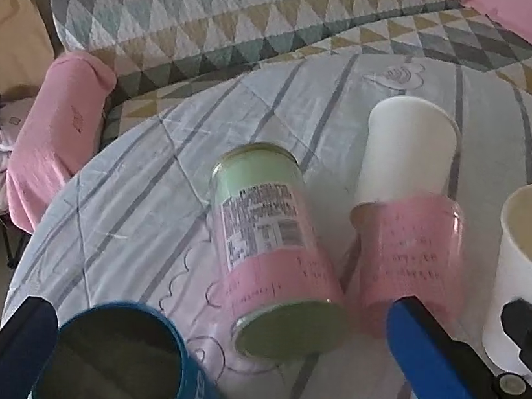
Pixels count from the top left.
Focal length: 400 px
(1) If an ultrasonic sensor beside the lens pinged both, which echo would return first: the blue tin cup @ <122, 394> or the white cup @ <413, 140>? Format: JSON
Solution: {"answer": "the blue tin cup"}
(2) To crop this photo so the blue tin cup @ <122, 394> is cut out but the pink cup @ <413, 236> stays in, which side should be trimmed: left or right? Format: JSON
Solution: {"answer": "left"}
(3) Someone behind the camera is looking at the pink cup @ <413, 236>. Which way should they turn their head to see the blue tin cup @ <122, 394>, right or left? Format: JSON
Solution: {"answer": "left"}
(4) Subtracting the camera distance of the blue tin cup @ <122, 394> from that of the white cup @ <413, 140>, is the result positive or negative? Format: JSON
Solution: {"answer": "positive"}
(5) If the image is covered over from the bottom upward, is the blue tin cup @ <122, 394> hidden before the white cup @ <413, 140>? Format: JSON
Solution: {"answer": "yes"}
